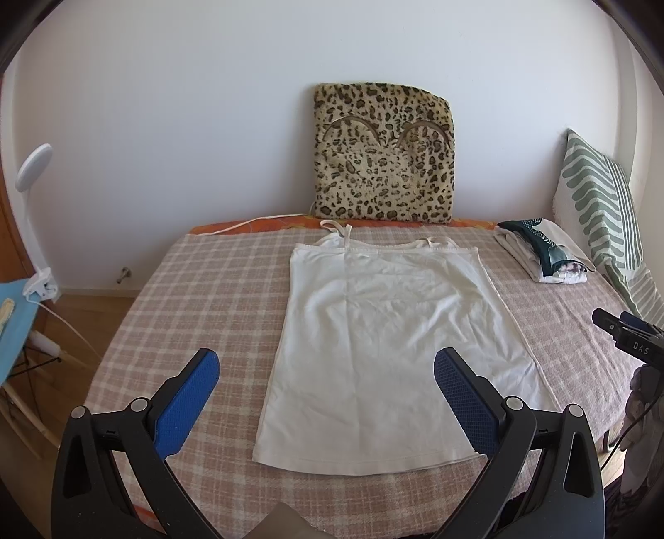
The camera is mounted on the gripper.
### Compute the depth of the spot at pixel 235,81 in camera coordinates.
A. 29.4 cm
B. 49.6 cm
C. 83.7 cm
B

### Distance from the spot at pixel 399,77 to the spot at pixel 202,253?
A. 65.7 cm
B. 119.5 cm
A

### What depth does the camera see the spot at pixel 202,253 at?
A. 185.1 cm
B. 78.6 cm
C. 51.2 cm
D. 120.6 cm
C

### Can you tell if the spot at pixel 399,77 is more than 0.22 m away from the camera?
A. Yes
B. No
A

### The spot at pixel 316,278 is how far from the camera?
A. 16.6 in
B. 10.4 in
A

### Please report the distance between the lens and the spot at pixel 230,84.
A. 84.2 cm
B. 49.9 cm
B

